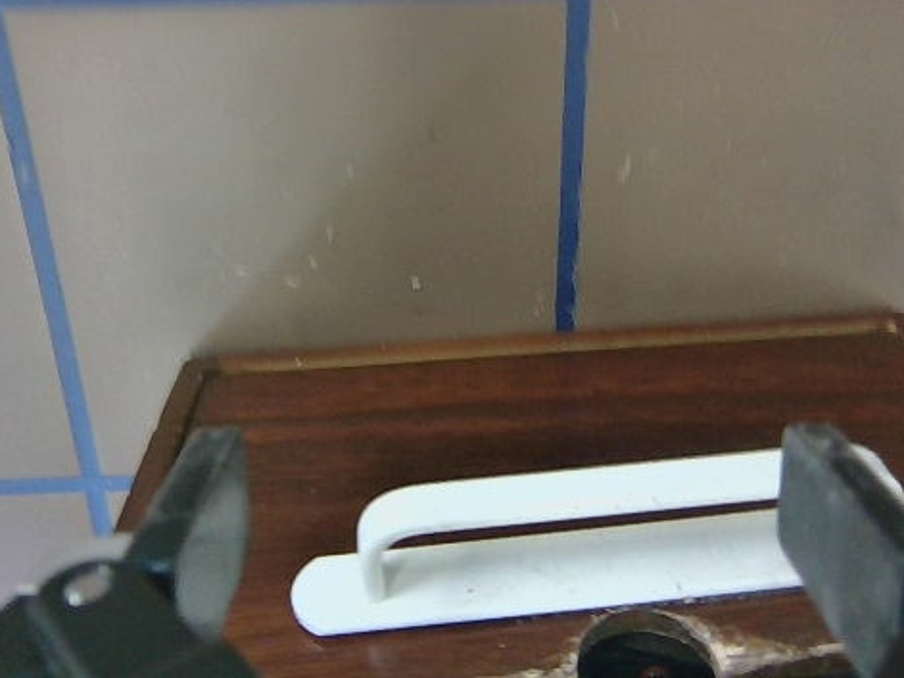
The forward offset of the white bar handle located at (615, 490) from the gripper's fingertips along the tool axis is 128 mm.
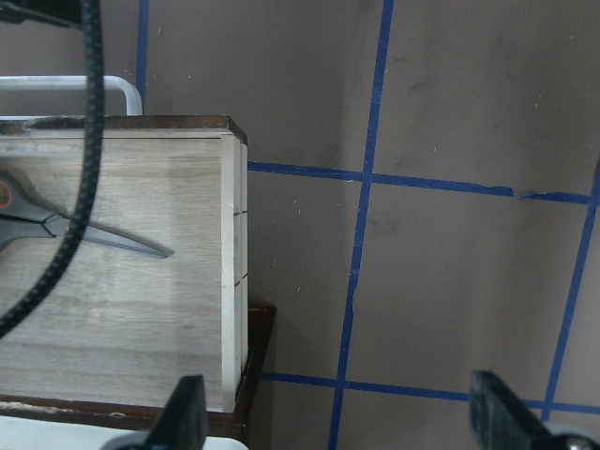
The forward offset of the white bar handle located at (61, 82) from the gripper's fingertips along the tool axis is 172 mm.
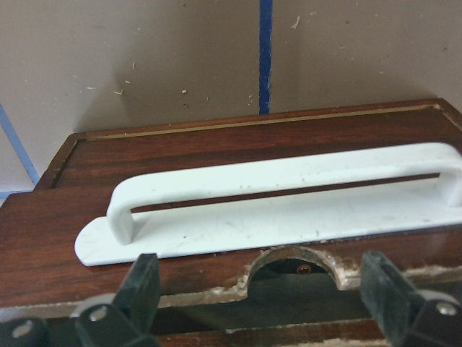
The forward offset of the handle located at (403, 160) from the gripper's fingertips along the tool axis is 14 mm.
